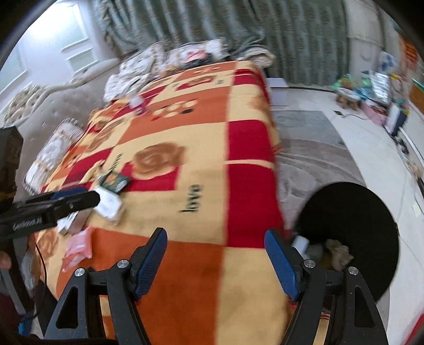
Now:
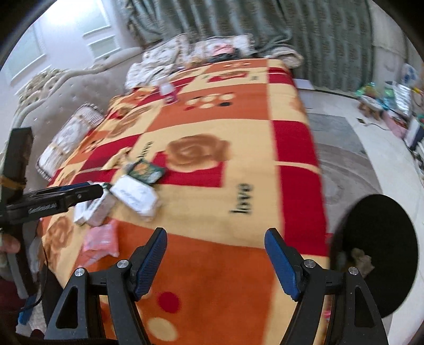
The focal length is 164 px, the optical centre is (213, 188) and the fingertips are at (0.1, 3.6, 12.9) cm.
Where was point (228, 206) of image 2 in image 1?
[179, 207]
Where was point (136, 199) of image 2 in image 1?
[105, 207]
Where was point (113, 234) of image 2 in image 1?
[88, 239]
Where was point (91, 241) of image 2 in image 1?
[71, 247]
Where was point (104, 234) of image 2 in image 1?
[81, 239]
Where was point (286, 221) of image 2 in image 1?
[231, 216]
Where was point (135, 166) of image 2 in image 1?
[106, 177]
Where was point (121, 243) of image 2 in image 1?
[94, 246]
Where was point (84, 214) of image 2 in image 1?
[65, 224]
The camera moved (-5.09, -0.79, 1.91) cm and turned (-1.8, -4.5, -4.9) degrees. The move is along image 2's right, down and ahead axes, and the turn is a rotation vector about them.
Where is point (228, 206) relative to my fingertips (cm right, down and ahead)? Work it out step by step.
Same point in image 1: (179, 207)
Lens distortion: small
Corrected for the turn = (179, 207) rotated by (1.8, 4.5, 4.9) degrees = (191, 199)
Shift in x = 191 - 228 = -37 px
Pixels from centre = 191 - 213 = -22 px
Depth = (focal length × move right - pixels from centre × move ahead) / shift = (164 × (-5.09) - (-22) × 1.91) / (-37) = (-834.76 - (-42.02)) / (-37) = -792.74 / (-37) = 21.4 cm
Right of the camera = (x - centre x) × depth / focal length = (228 - 213) × 21.4 / 164 = 2.0 cm
Down from the camera = (y - centre y) × depth / focal length = (206 - 188) × 21.4 / 164 = 2.3 cm
Offset = (right, down, depth) - fingertips = (2.0, 2.3, 21.4) - (0.1, 3.6, 12.9) = (1.9, -1.3, 8.5) cm
Between the fingers? no
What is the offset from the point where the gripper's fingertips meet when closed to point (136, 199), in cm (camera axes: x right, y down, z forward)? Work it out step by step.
Same point in image 1: (105, 207)
Lens distortion: too large to triangulate
Depth by eye ≈ 23.3 cm
Right of the camera ≈ -11.8 cm
Down from the camera ≈ 1.7 cm
Offset = (right, down, depth) - fingertips = (-11.8, 1.7, 23.3) - (0.1, 3.6, 12.9) = (-11.9, -1.9, 10.4) cm
Between the fingers? no
